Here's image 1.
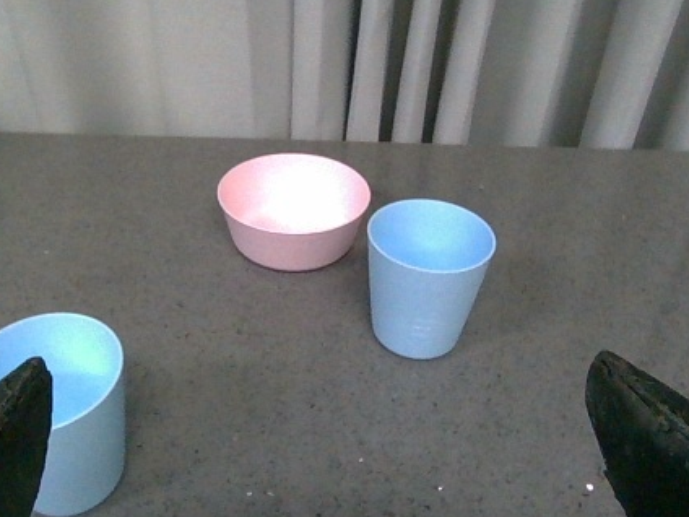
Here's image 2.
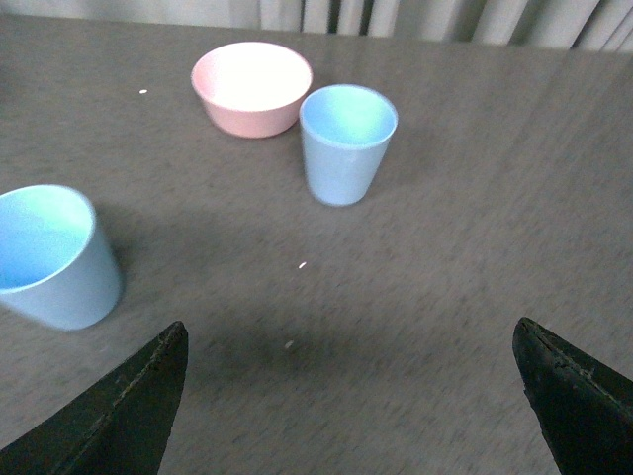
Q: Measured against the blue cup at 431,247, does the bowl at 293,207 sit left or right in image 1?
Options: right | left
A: left
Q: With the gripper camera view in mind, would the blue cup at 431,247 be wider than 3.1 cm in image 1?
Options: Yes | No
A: Yes
